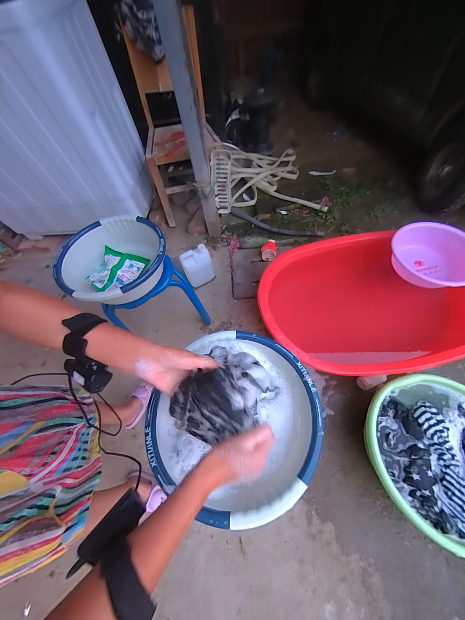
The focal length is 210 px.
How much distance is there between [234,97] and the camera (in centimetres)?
201.5

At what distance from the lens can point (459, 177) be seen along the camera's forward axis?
3.678 feet

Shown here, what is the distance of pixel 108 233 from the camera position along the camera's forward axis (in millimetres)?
792

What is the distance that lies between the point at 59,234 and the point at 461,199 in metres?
2.405

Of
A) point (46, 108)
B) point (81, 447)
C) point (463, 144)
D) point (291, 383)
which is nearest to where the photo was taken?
point (291, 383)

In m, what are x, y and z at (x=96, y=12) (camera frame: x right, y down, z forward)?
(-0.659, -1.449, 1.037)

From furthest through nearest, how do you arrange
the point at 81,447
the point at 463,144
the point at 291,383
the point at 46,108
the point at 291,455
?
the point at 463,144 → the point at 46,108 → the point at 81,447 → the point at 291,383 → the point at 291,455

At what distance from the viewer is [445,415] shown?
745 mm

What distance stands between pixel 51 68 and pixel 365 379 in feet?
5.620

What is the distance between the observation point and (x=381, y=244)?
101.7cm

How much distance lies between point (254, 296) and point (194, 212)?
0.795 meters

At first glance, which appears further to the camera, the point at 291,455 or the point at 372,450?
the point at 372,450

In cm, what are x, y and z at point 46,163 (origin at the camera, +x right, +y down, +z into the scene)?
(-91.1, -72.0, 104.6)

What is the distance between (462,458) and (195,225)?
162.6 cm

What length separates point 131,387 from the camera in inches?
43.33

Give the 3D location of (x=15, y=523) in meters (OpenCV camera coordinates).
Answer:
(-0.416, 0.411, 0.410)

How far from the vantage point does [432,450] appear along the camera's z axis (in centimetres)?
70.2

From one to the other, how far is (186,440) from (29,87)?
1358 millimetres

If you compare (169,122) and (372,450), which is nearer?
(372,450)

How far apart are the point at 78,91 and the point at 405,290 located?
169.9 centimetres

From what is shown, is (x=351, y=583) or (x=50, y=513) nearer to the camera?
(x=50, y=513)

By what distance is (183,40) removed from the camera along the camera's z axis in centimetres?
78.3

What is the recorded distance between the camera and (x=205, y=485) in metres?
0.275
